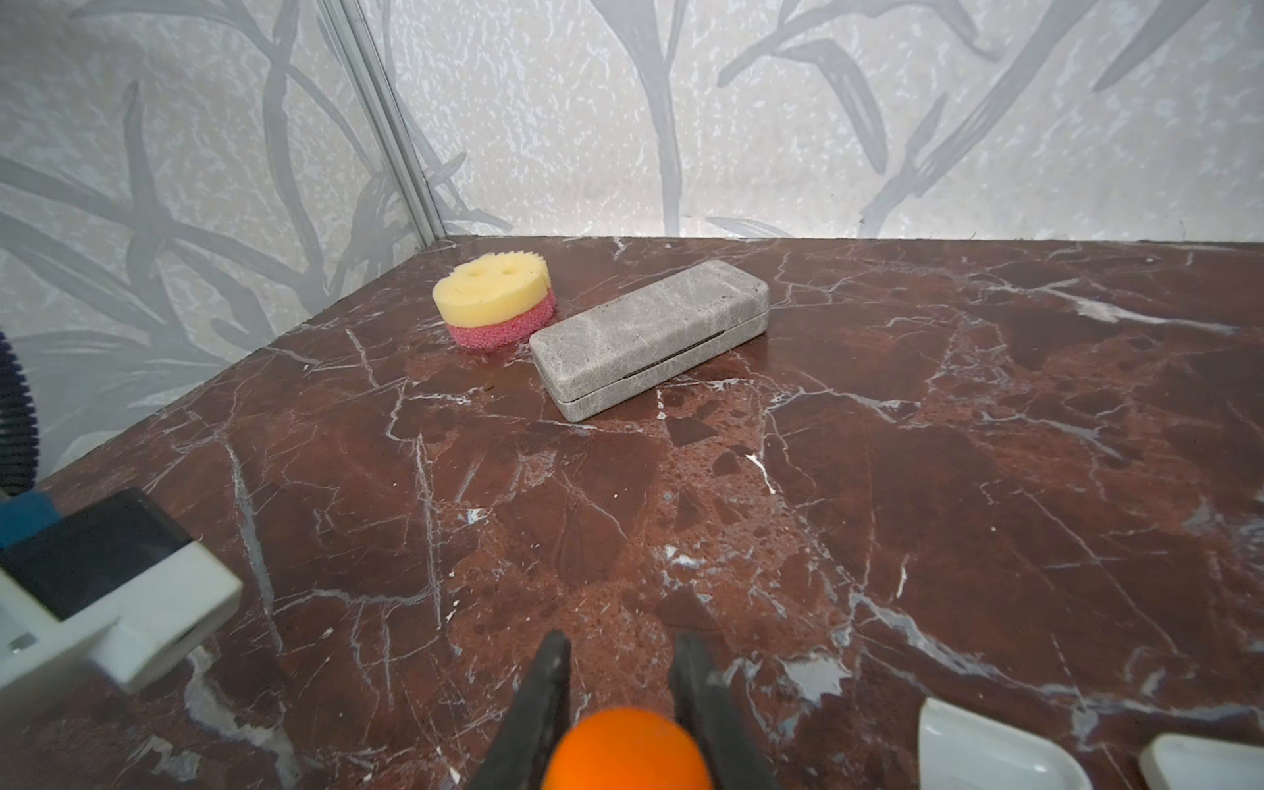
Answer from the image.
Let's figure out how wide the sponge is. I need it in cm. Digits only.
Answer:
9.2
